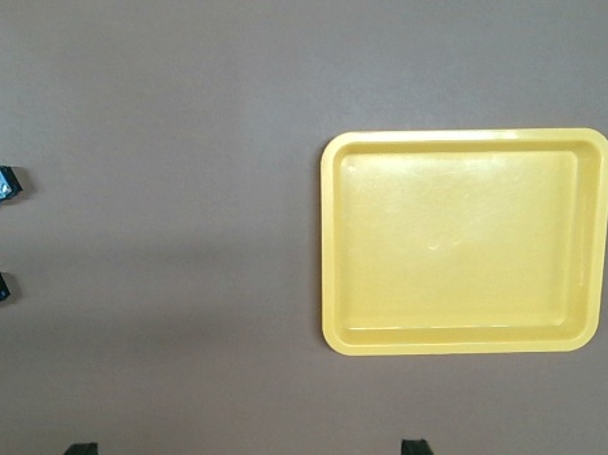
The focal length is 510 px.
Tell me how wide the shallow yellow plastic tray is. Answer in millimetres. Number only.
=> 332
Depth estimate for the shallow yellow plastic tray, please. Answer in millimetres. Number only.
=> 620
